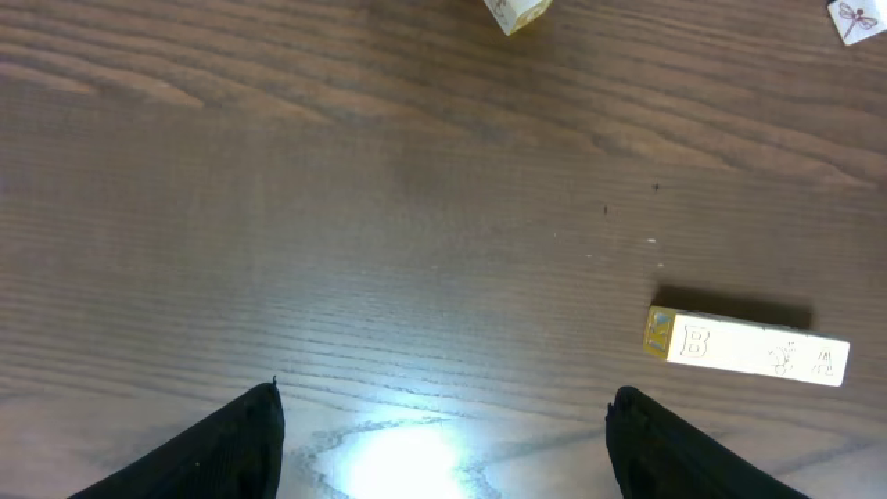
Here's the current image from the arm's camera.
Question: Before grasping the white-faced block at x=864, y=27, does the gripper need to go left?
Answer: no

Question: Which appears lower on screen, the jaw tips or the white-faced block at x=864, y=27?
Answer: the jaw tips

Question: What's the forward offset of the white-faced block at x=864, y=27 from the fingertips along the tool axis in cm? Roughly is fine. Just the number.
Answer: 25

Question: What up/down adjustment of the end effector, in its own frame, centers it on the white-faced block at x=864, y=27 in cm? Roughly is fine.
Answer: up: 7

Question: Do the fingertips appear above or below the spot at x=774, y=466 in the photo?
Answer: above

